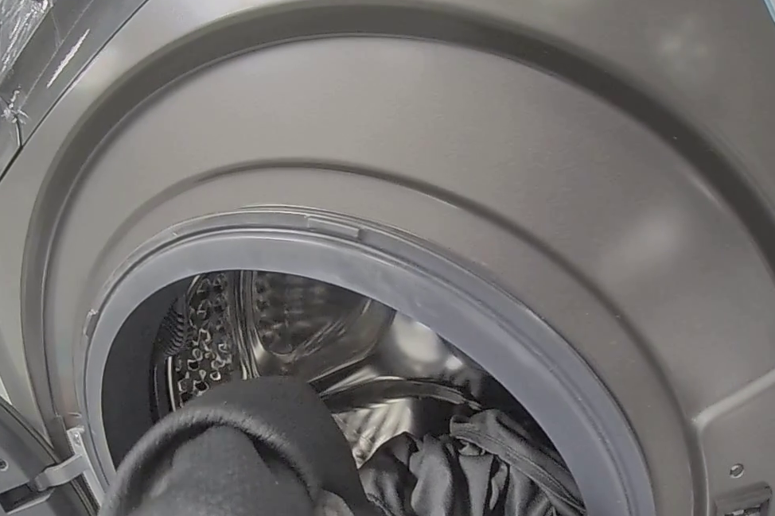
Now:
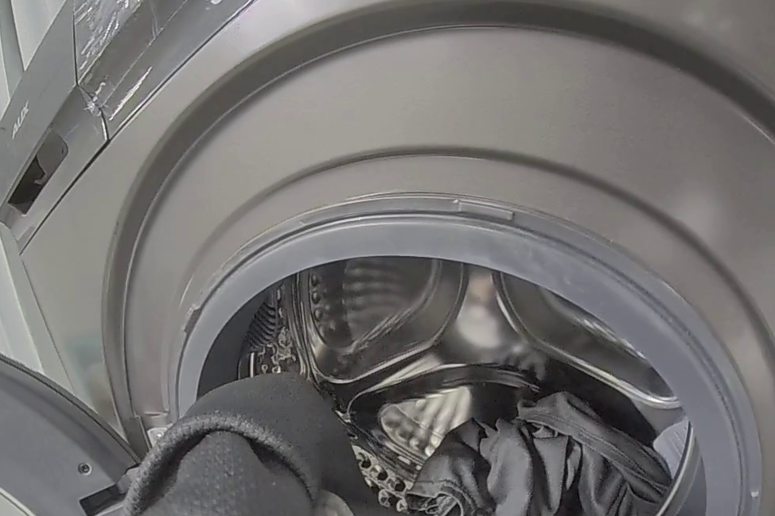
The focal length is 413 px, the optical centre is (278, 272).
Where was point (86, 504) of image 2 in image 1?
[3, 499]
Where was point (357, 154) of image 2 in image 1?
[227, 165]
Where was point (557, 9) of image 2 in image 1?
[418, 8]
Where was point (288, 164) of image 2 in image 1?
[169, 173]
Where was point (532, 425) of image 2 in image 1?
[460, 442]
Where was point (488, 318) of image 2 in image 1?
[425, 331]
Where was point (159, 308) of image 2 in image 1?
[70, 311]
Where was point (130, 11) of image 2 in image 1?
[38, 21]
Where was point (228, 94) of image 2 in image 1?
[117, 103]
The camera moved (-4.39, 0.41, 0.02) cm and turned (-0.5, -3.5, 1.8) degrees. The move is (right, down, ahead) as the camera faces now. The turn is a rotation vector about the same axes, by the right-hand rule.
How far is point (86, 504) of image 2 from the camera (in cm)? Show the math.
In image 1: (3, 499)
Lens distortion: too large to triangulate
Depth by eye ≈ 26.3 cm
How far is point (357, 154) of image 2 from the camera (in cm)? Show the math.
In image 1: (227, 165)
Lens distortion: small
With the camera's turn undone = (227, 165) rotated by (0.5, 3.5, -1.8) degrees = (249, 163)
Shift in x = 249 − 357 = -108 px
Pixels from centre = 249 − 278 = -29 px
Depth = (focal length × move right − pixels from centre × move ahead) ÷ shift = (413 × (-4.39) − (-29) × 0.02) ÷ (-108) = (-1813.07 − (-0.58)) ÷ (-108) = -1812.49 ÷ (-108) = 16.8 cm
